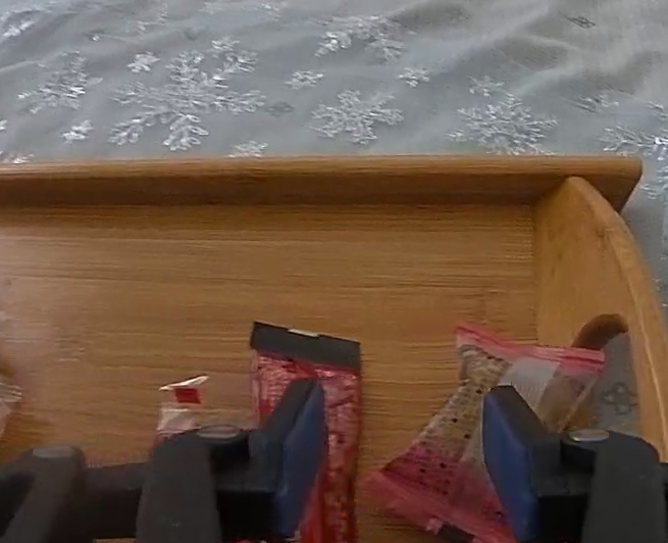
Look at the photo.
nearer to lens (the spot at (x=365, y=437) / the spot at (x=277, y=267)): the spot at (x=365, y=437)
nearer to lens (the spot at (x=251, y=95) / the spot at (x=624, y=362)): the spot at (x=624, y=362)
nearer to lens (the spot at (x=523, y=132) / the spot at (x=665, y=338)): the spot at (x=665, y=338)
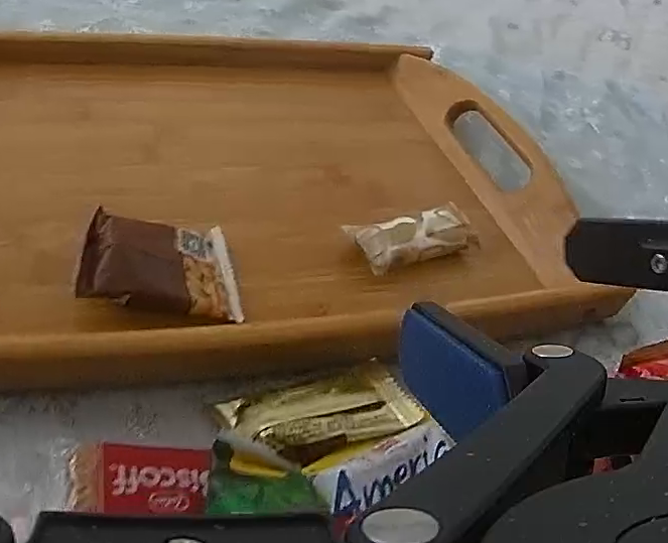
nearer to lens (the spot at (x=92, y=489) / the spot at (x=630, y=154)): the spot at (x=92, y=489)
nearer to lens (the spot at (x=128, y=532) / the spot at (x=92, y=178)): the spot at (x=128, y=532)
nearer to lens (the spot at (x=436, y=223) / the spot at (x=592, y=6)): the spot at (x=436, y=223)
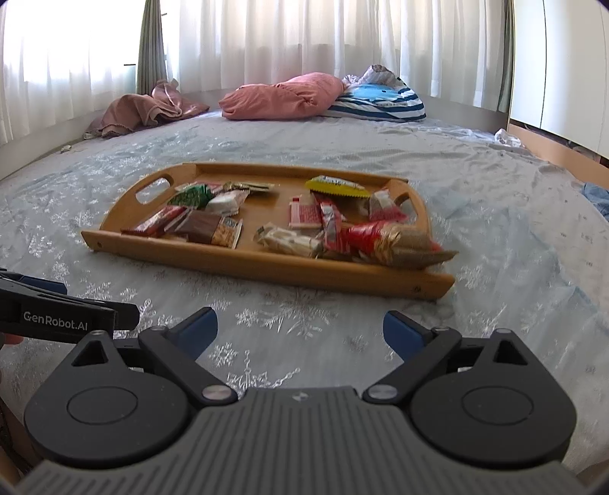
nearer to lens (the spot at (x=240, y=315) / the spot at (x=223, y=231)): the spot at (x=240, y=315)
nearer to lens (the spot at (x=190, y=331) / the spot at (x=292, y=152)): the spot at (x=190, y=331)
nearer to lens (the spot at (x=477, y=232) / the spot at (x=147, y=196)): the spot at (x=477, y=232)
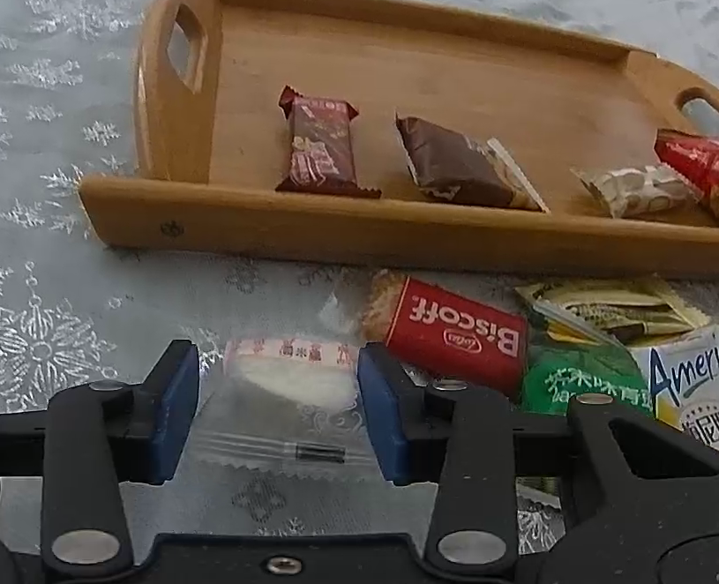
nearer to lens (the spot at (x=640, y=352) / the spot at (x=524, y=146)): the spot at (x=640, y=352)
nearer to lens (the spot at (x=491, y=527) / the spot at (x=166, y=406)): the spot at (x=491, y=527)
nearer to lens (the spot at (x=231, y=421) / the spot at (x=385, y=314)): the spot at (x=231, y=421)
